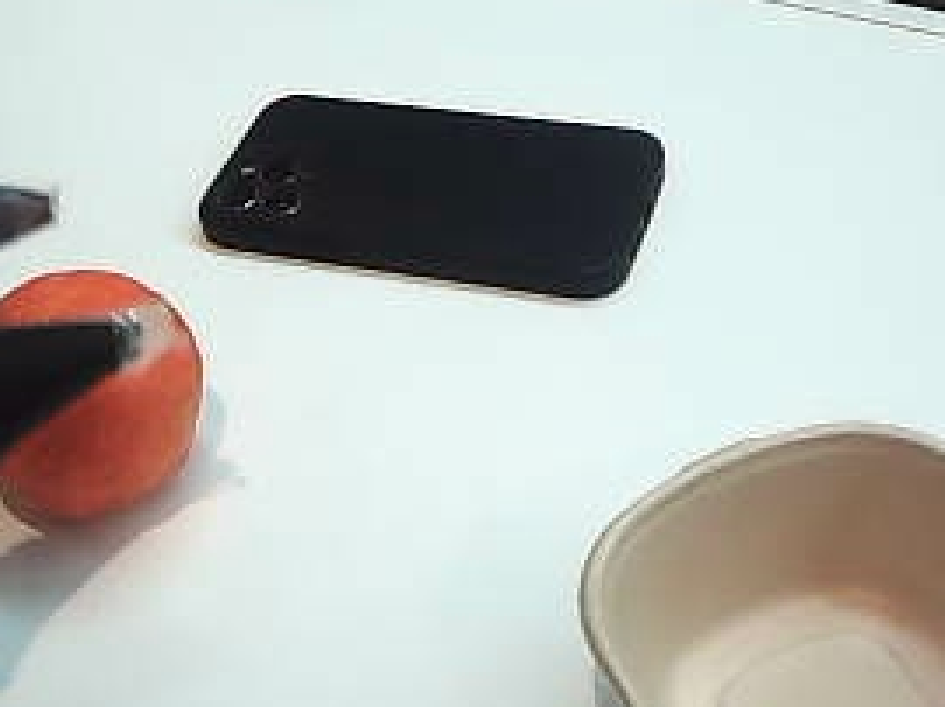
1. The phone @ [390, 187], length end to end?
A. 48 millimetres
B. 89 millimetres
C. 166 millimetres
C.
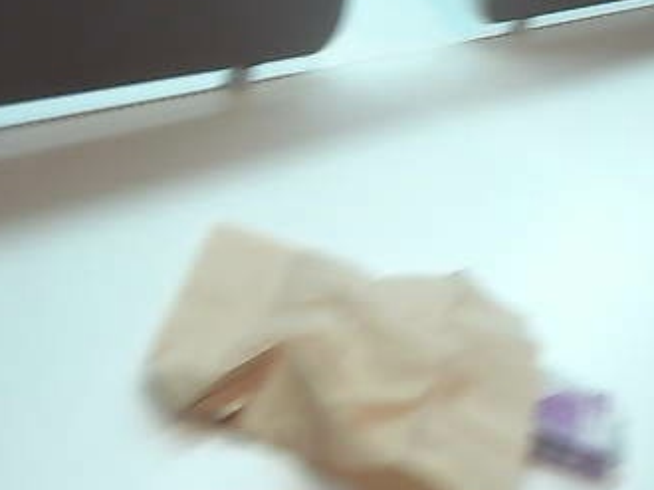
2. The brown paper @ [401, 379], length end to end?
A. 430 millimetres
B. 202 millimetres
B.
